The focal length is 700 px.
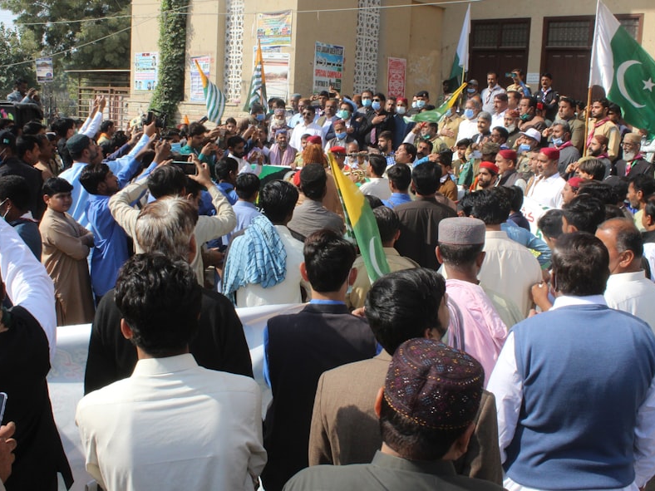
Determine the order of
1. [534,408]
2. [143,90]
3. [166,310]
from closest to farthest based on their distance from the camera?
[166,310]
[534,408]
[143,90]

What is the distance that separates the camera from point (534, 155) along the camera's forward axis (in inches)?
304

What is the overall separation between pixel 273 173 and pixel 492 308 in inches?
248

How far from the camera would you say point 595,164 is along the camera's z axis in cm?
663

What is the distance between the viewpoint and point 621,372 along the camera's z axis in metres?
2.53

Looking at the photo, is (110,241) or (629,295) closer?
(629,295)

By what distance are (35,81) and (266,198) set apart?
136 ft

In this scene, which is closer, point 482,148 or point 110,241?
point 110,241

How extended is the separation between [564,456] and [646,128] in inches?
266

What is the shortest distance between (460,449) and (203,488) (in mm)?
814

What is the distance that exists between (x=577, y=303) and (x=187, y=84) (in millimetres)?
18359

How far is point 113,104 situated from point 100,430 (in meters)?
22.8

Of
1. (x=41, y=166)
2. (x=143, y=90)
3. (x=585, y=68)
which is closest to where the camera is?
(x=41, y=166)

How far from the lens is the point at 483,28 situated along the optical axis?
18.4m

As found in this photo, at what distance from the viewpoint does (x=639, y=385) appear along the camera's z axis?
256 cm

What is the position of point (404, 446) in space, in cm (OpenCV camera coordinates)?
(18, 48, 168)

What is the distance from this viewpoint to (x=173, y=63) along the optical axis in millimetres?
19562

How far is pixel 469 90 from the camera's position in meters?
14.2

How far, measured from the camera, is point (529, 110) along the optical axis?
11.6 meters

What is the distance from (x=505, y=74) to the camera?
17796 mm

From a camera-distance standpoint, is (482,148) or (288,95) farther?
(288,95)

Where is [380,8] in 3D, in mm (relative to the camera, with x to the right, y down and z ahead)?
(1363, -6115, 18058)

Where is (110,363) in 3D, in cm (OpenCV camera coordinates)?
(-86, 47, 278)
